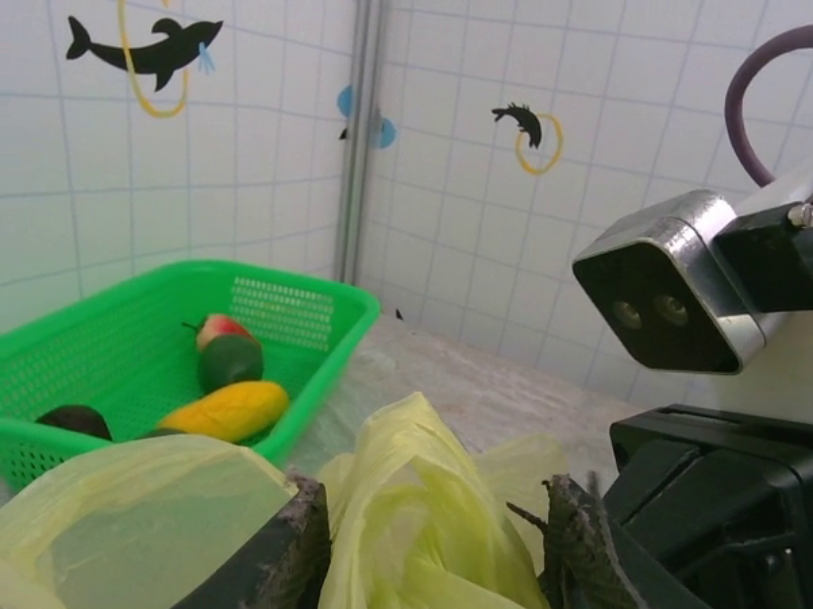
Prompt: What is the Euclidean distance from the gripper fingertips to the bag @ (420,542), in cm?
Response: 1.0 cm

